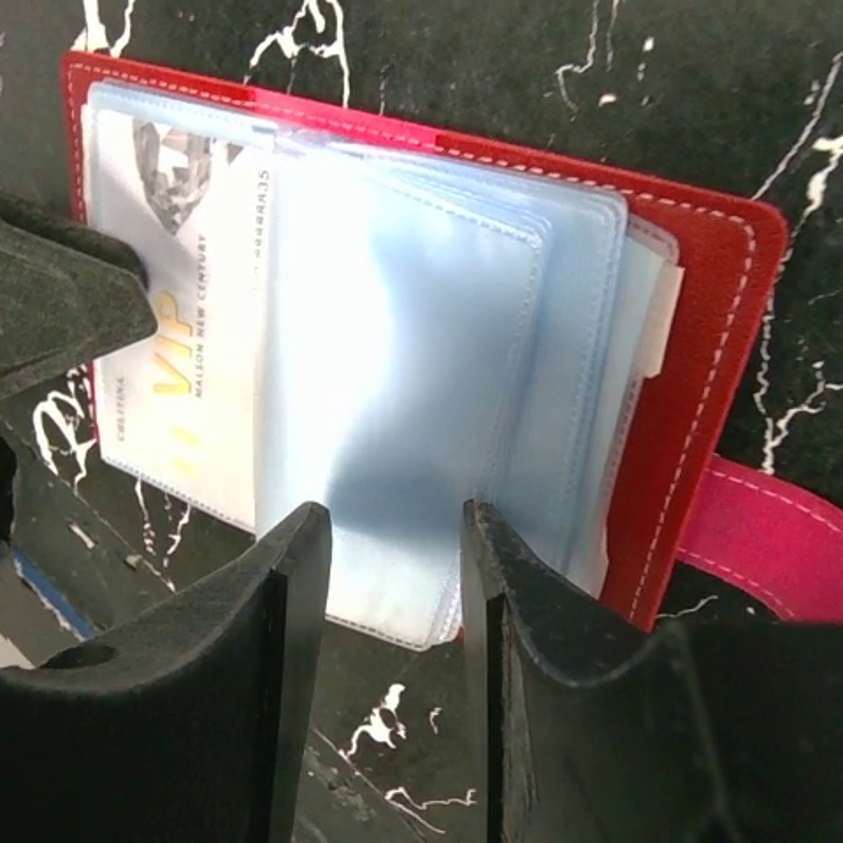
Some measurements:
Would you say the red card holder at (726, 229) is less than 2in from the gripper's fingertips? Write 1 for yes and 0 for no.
0
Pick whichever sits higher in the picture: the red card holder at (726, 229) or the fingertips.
the red card holder at (726, 229)
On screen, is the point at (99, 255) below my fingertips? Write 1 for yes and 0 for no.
0
